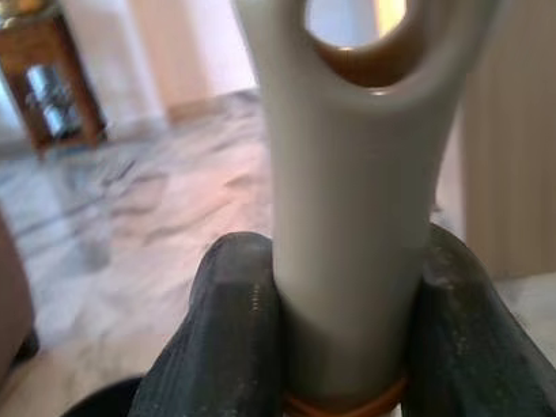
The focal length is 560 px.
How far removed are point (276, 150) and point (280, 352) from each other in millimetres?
27

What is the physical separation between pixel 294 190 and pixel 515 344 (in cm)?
3.1

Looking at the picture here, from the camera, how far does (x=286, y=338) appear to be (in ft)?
0.252

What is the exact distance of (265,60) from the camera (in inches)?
2.41

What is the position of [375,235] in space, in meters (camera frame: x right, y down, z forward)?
(0.011, 0.003, 0.065)

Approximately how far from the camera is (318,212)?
0.210 feet

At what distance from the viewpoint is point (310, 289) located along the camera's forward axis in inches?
2.76

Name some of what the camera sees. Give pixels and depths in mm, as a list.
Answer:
- cream dustpan handle (352,144): 59 mm

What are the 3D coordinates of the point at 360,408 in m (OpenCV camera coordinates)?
(0.012, 0.029, 0.078)

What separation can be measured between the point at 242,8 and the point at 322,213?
0.024 m

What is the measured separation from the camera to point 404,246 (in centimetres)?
6.7

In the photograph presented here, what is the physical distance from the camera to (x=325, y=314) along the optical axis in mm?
73

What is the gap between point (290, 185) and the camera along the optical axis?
6.5cm

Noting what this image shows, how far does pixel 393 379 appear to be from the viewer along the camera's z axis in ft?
0.256

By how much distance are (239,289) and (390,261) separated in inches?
0.78
